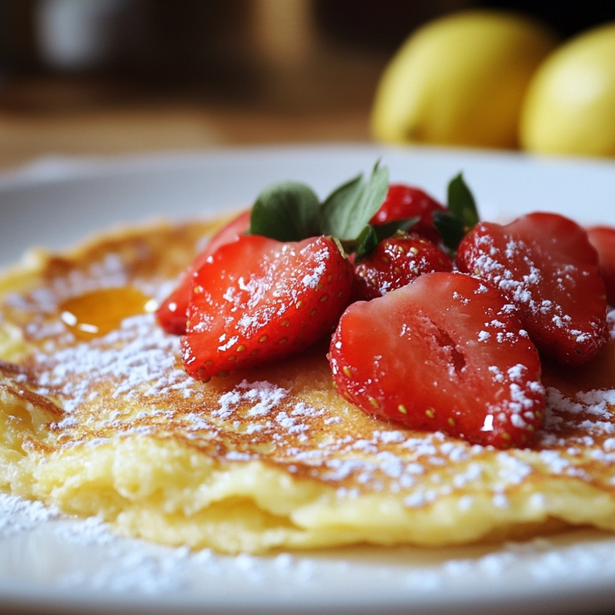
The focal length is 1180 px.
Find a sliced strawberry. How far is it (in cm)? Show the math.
Pixel: (441, 361)
Endpoints: (338, 326), (543, 394)
Size in pixels = √((543 − 338)² + (394 − 326)²) = 216 px
Actual size ≈ 3.6 cm
Depth = focal length × actual size ÷ size in pixels = 1180 × 3.6 ÷ 216 = 19.7 cm
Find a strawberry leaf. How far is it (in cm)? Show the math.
Pixel: (457, 214)
Endpoints: (450, 249), (461, 174)
Size in pixels = √((461 − 450)² + (249 − 174)²) = 76 px
Actual size ≈ 1.5 cm
Depth = focal length × actual size ÷ size in pixels = 1180 × 1.5 ÷ 76 = 23.3 cm
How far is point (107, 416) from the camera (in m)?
0.213
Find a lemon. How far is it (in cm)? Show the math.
Pixel: (460, 80)
Endpoints: (371, 130), (548, 30)
Size in pixels = √((548 − 371)² + (130 − 30)²) = 203 px
Actual size ≈ 6.6 cm
Depth = focal length × actual size ÷ size in pixels = 1180 × 6.6 ÷ 203 = 38.4 cm
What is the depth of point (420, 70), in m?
0.387
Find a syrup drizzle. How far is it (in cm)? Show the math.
Pixel: (103, 310)
Endpoints: (63, 321), (150, 298)
Size in pixels = √((150 − 63)² + (321 − 298)²) = 90 px
Actual size ≈ 2.0 cm
Depth = focal length × actual size ÷ size in pixels = 1180 × 2.0 ÷ 90 = 26.2 cm
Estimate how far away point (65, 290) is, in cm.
27.0
